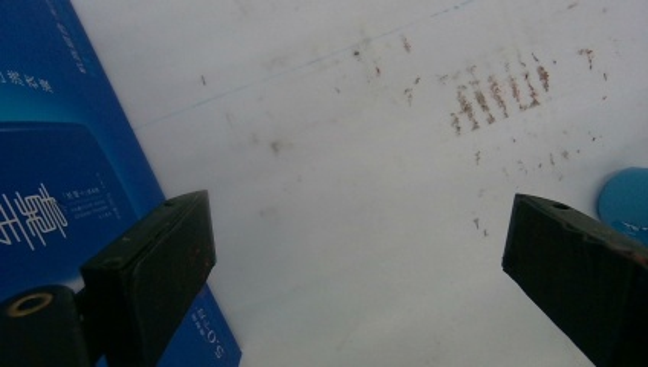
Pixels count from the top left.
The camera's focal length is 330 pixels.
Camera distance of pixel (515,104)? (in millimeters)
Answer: 224 millimeters
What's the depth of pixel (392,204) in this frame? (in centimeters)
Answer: 22.4 centimeters
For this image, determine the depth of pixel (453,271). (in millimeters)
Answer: 238 millimeters
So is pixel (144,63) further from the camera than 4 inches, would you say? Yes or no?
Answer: Yes
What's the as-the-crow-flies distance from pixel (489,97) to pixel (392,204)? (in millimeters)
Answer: 97 millimeters
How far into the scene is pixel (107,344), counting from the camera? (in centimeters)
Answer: 5.9 centimeters
